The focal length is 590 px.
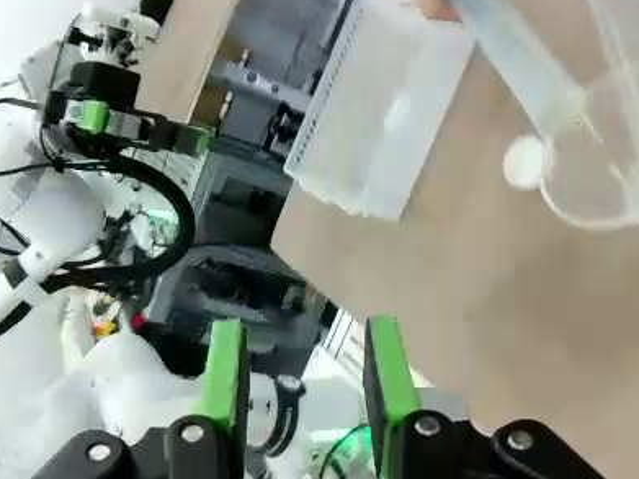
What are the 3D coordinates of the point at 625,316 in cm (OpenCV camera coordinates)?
(26.3, 6.9, 46.3)

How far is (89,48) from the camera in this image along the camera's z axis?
0.53 m

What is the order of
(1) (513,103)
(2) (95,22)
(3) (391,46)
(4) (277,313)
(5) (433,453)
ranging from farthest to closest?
(4) (277,313) > (3) (391,46) > (1) (513,103) > (2) (95,22) > (5) (433,453)

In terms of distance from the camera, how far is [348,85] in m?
0.86

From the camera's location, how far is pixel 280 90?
1.85 meters

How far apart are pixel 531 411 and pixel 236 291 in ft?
6.53

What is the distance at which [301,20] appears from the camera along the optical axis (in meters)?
3.33

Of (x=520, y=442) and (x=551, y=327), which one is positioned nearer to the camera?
(x=520, y=442)

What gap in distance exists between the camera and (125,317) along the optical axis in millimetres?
1951

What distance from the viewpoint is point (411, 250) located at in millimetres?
713

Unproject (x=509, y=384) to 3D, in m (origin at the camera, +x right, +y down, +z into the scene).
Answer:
(0.184, 0.142, 0.546)

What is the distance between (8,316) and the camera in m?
0.67

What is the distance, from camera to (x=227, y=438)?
0.11 metres

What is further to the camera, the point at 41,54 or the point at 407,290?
the point at 407,290

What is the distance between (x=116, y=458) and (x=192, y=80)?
65.24 inches

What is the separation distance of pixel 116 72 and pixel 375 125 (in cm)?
43.7

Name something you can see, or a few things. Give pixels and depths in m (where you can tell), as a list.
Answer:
- cap (522, 162): 0.590 m
- basket (388, 116)

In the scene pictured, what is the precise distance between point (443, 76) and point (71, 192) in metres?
0.46
